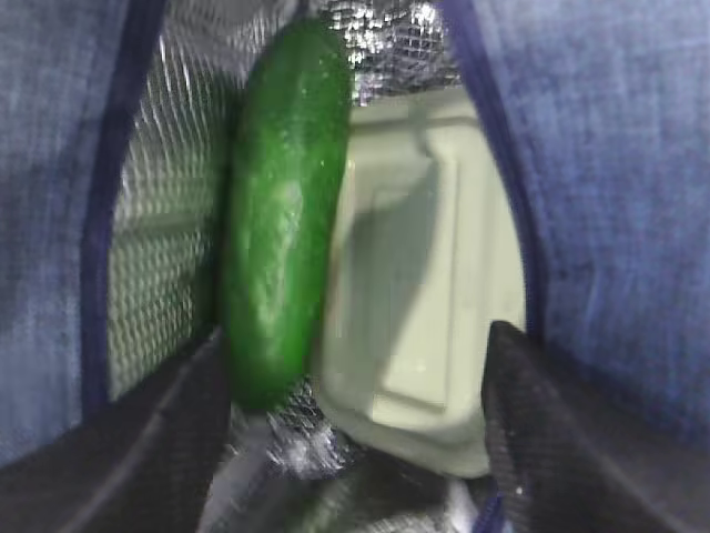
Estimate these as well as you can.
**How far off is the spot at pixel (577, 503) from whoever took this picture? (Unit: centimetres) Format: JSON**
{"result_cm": 7.5}

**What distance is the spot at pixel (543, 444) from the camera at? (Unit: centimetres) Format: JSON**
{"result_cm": 8.8}

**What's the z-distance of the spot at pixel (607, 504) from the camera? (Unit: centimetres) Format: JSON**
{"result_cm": 6.7}

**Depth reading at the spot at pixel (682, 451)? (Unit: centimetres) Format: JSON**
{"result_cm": 7.2}

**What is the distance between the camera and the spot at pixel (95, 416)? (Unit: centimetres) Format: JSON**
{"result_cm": 8.2}

